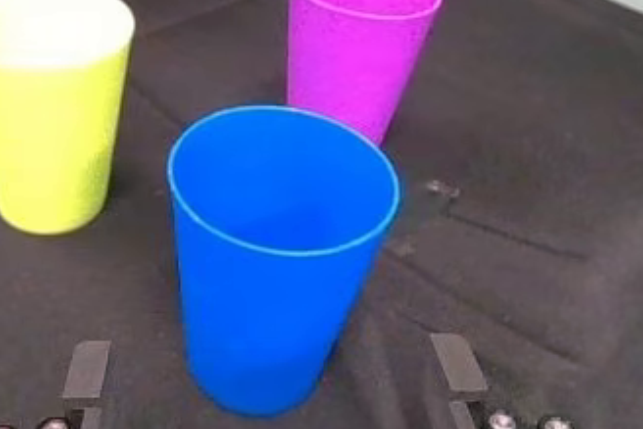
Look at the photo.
The blue cup at column 285, row 196 — how wide is it in reality? Round it.
approximately 6 centimeters

Report the longest visible dimension of the blue cup at column 285, row 196. Round it.
approximately 9 centimeters

